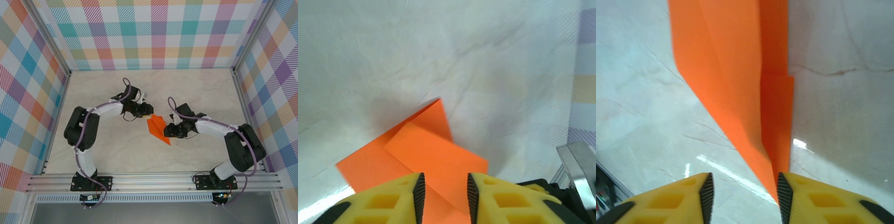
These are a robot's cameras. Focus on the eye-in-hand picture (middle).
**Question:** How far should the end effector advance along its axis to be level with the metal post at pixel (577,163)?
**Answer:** 0.045 m.

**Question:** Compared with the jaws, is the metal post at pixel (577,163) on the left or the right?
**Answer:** Right.

